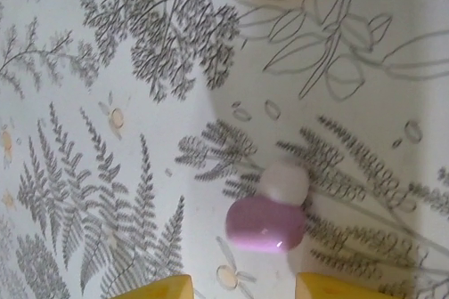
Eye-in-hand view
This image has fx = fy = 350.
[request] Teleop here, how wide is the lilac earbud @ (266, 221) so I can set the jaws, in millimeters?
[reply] Around 17 mm.
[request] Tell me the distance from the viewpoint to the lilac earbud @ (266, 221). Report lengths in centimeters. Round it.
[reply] Around 9 cm.
